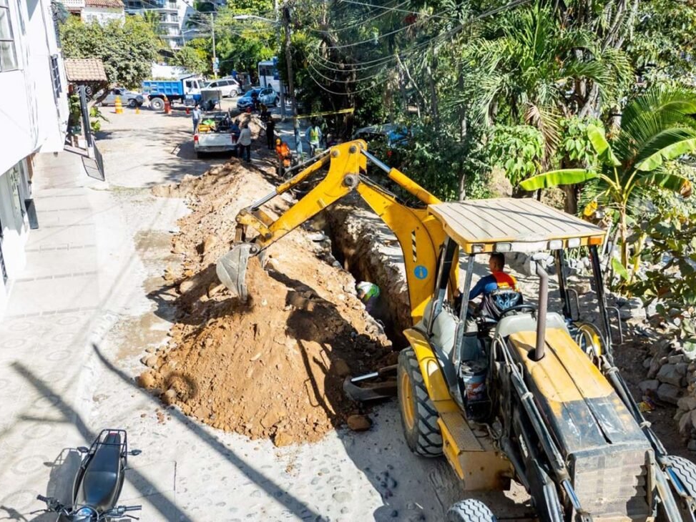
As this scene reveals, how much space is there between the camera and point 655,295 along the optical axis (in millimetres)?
7663

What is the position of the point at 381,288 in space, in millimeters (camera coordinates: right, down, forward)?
(650, 533, 11719)

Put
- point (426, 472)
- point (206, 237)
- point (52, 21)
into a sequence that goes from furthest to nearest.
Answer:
point (52, 21)
point (206, 237)
point (426, 472)

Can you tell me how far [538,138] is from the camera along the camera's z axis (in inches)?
367

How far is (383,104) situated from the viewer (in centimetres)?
1961

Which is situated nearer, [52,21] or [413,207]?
[413,207]

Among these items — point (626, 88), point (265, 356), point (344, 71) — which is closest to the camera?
point (265, 356)

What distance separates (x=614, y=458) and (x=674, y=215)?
4829mm

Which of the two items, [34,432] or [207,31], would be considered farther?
[207,31]

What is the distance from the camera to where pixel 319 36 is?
917 inches

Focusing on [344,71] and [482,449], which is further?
[344,71]

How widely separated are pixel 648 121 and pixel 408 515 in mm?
6100

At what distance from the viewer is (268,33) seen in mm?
49184

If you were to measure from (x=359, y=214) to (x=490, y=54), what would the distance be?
6051 mm

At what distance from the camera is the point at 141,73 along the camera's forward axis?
28.2 metres

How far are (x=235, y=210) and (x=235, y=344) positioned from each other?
7250 mm

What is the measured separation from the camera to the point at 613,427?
4.23m

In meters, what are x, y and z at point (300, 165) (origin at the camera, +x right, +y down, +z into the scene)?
(-0.68, -1.35, 8.55)

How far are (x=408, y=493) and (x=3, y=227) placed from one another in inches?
370

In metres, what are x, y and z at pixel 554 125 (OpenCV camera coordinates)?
(3.32, -2.18, 9.76)

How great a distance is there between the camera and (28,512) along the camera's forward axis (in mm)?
5729

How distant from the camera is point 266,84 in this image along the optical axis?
1929 inches

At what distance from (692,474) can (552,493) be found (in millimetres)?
1040
